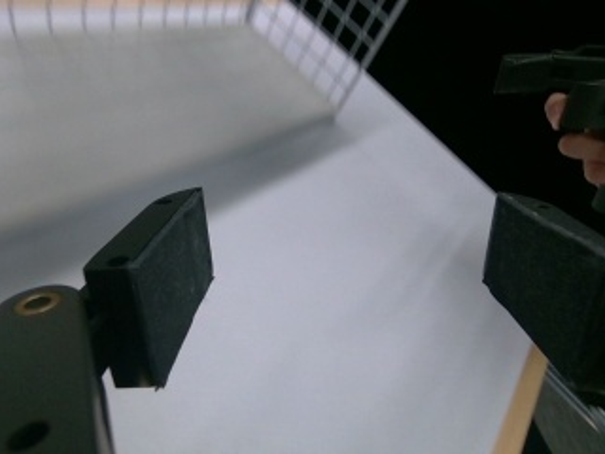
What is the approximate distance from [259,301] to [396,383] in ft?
0.354

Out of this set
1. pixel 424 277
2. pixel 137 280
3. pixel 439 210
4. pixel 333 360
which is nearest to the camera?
pixel 137 280

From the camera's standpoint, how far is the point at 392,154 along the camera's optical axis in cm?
45.0

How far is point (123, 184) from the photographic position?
10.91 inches

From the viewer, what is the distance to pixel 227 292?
0.862 feet

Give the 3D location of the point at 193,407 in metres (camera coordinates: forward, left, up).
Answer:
(0.215, 0.056, -0.094)

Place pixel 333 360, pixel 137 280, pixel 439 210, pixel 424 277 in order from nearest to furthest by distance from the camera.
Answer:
pixel 137 280
pixel 333 360
pixel 424 277
pixel 439 210

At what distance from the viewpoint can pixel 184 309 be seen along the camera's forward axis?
0.090 metres

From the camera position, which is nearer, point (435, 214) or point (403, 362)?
point (403, 362)

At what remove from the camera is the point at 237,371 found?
0.235 m

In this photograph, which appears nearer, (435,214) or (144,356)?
(144,356)

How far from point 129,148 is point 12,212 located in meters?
0.086

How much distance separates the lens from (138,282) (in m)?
0.070

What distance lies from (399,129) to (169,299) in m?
0.455

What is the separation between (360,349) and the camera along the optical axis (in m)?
0.280

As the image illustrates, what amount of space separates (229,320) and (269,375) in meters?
0.041

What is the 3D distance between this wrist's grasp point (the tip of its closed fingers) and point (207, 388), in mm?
160

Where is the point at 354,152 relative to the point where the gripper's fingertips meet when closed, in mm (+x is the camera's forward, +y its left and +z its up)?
(313, -44, 72)

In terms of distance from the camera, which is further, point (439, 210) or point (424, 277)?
point (439, 210)

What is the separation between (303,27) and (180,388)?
17.84 inches

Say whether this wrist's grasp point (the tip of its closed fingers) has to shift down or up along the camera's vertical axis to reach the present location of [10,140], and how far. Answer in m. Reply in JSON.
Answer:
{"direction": "up", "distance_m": 0.048}

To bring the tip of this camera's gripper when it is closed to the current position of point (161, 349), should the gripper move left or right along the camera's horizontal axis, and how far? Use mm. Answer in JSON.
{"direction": "left", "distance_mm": 36}

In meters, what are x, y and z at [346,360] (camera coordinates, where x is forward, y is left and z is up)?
(0.270, -0.029, -0.088)

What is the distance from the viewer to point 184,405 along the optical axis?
213 mm

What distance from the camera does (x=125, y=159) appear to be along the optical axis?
0.946ft

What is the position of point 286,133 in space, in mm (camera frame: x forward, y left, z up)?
(389, 15, 88)

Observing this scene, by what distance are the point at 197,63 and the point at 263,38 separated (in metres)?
0.112
